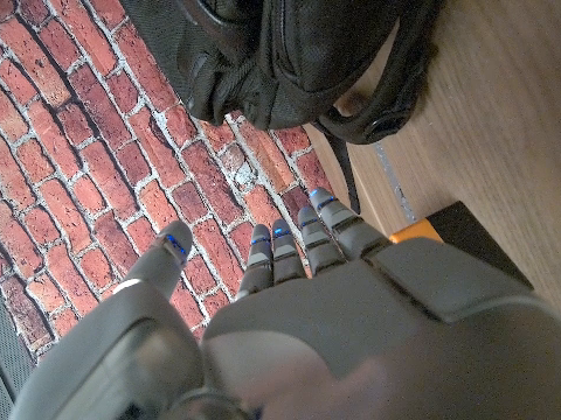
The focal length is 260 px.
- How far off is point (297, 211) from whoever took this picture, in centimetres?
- Maybe 59.7 cm.
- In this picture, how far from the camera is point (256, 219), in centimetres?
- It's 59.5 cm away.
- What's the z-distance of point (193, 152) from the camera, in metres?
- I'd say 0.582 m.
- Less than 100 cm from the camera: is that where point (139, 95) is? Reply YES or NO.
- YES.
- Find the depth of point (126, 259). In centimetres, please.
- Close to 58.1 cm.
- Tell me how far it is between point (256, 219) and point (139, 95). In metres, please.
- I get 0.379 m.
